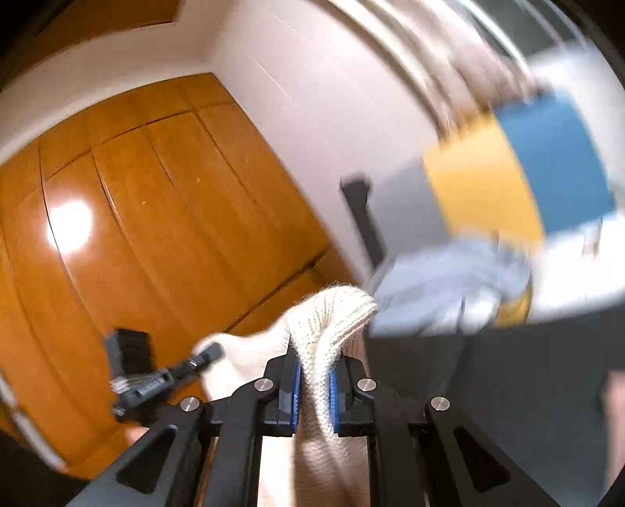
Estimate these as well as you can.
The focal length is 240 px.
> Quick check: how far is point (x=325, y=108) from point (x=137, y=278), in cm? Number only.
139.2
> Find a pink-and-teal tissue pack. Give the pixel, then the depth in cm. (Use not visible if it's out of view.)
not visible
